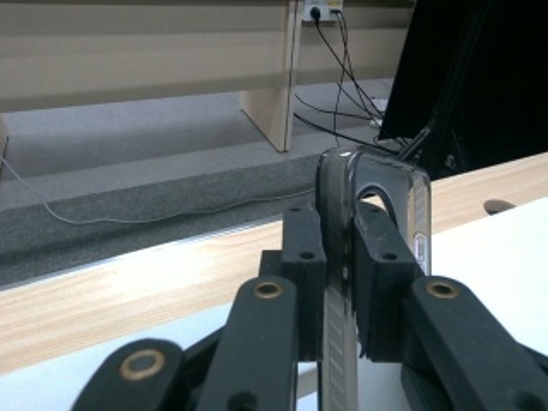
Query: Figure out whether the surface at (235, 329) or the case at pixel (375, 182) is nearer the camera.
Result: The surface at (235, 329).
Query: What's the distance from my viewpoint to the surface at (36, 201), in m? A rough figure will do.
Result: 1.48m.
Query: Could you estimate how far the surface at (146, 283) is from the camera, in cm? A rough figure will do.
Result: 33cm.
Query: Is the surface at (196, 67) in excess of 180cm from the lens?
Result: No.
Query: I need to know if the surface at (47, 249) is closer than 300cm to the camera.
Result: Yes.
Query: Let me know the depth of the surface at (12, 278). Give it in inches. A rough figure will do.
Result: 47in.
